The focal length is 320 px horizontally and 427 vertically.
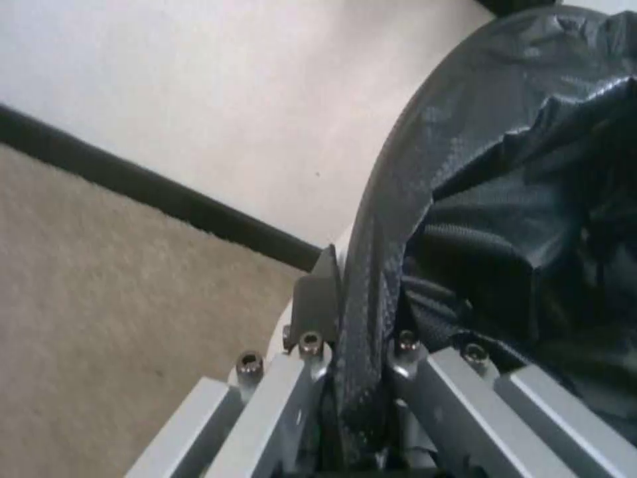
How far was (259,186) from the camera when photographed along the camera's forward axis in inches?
20.91

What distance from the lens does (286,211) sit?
22.21 inches

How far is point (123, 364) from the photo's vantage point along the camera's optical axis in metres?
0.418

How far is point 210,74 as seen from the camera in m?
0.416

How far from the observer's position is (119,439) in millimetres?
379

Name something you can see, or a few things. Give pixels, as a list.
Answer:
- black film (504,198)

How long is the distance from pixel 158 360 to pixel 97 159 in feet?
0.825

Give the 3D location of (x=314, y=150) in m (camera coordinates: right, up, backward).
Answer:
(-0.005, 0.102, -0.487)

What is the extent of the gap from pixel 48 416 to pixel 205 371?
17.6cm

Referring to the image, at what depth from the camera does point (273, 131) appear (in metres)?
0.468

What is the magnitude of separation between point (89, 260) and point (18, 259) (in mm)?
77

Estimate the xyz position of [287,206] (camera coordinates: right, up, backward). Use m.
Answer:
(-0.052, 0.044, -0.555)

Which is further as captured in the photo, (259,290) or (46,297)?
(259,290)

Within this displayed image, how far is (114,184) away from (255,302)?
26.9 centimetres

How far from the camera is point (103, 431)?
0.376 m

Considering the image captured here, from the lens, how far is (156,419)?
0.408m

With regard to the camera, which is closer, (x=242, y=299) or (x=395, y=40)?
(x=395, y=40)

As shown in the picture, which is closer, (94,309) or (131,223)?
(94,309)
